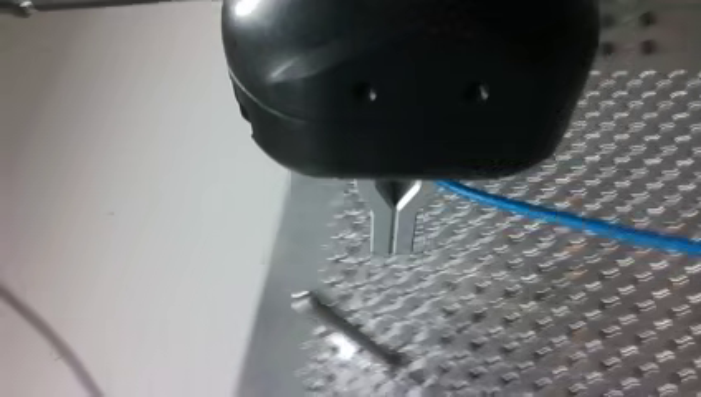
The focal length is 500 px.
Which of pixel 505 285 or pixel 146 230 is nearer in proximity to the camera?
pixel 505 285

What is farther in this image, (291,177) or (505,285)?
(291,177)

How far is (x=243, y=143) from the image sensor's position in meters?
0.48

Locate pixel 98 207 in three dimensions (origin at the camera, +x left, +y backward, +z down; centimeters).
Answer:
(25.3, -49.5, -0.6)

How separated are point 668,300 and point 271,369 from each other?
0.904 feet

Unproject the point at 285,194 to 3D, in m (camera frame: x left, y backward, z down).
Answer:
(0.062, -0.441, -0.017)

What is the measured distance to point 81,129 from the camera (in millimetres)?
551

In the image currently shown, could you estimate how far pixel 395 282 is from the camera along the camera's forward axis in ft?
1.24

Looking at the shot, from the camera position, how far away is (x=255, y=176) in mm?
459

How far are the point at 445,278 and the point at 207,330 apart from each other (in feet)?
0.64

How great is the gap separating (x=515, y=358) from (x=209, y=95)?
15.38 inches

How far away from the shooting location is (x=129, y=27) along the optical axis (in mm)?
603

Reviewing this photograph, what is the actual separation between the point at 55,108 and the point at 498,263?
1.710ft

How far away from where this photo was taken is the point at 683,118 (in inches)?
14.64

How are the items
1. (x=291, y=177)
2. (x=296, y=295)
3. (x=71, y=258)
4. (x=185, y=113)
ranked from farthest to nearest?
(x=185, y=113)
(x=71, y=258)
(x=291, y=177)
(x=296, y=295)

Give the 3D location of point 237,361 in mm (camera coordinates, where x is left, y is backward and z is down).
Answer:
(92, -388, 113)

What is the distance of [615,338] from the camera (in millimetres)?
322

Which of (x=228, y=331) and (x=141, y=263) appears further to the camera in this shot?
(x=141, y=263)

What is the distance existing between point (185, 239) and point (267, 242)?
3.18 inches

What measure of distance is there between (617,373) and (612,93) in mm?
213

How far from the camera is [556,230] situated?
36.1 centimetres

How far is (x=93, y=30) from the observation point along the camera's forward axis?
0.62 m

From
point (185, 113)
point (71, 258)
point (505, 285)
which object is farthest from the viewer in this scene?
point (185, 113)
